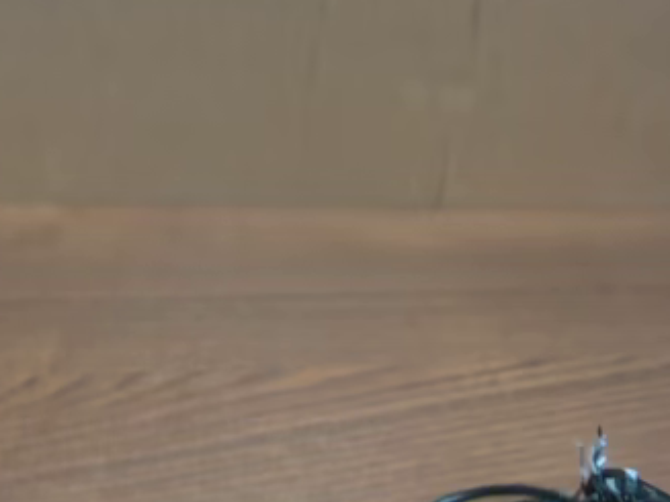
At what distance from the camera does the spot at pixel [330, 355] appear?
0.437 meters.

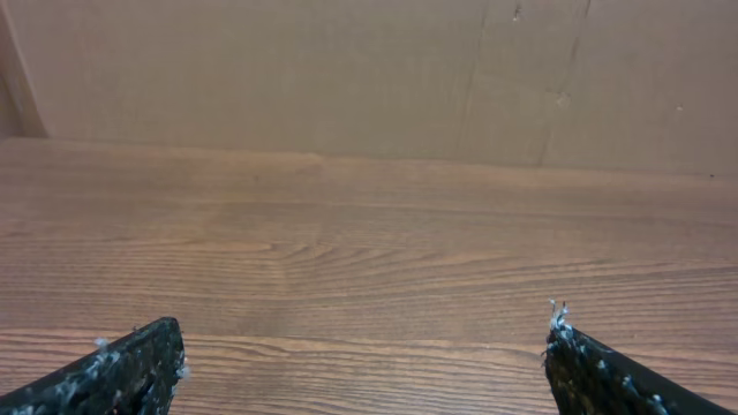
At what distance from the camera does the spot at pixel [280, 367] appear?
0.273 meters.

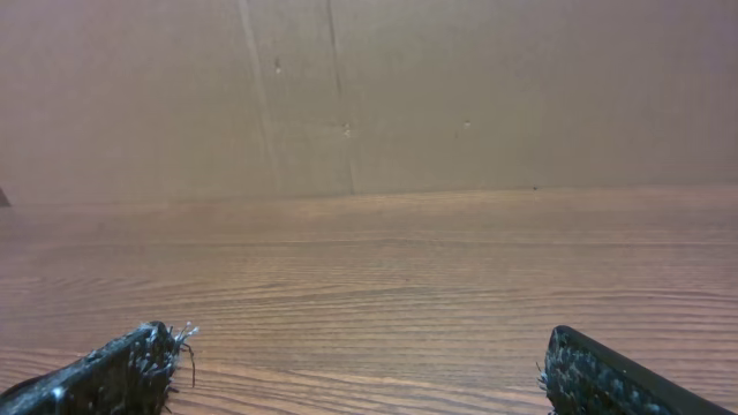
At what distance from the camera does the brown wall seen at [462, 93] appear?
0.554 meters.

